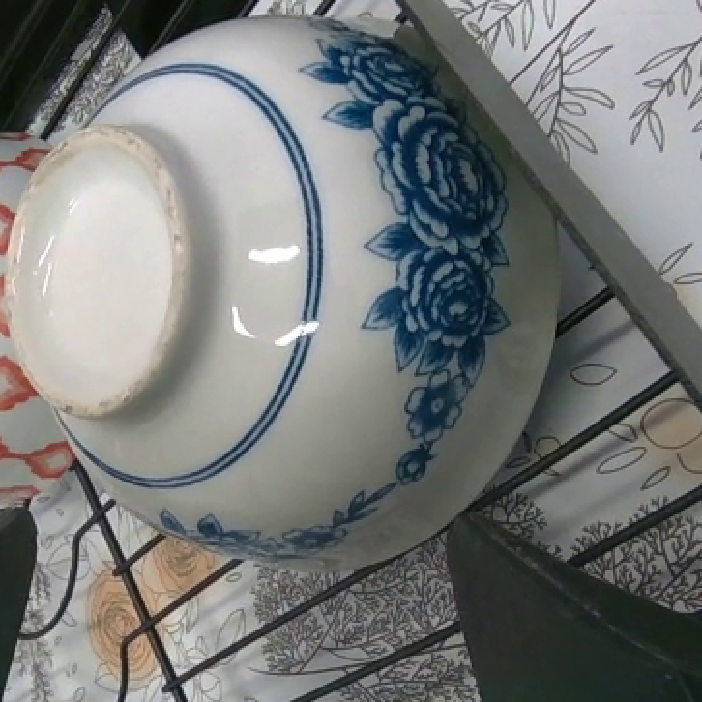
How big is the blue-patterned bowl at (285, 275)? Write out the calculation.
Real size ≈ 9.4 cm
Edge pixels: (116, 89), (455, 511)
Apparent size = √((455 − 116)² + (511 − 89)²) = 541 px
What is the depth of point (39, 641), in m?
0.289
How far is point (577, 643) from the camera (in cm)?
9.1
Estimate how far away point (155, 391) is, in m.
0.119
